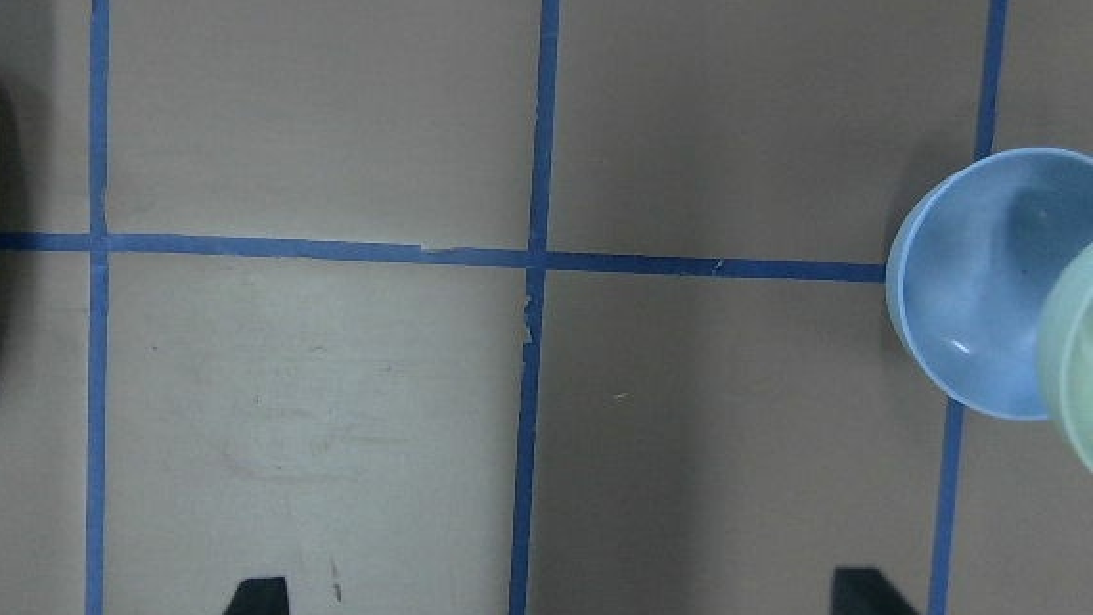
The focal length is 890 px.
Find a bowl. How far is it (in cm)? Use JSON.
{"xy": [981, 255], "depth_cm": 48.5}
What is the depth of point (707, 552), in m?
0.51
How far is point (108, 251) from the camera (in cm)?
48.8
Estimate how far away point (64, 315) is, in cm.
49.1
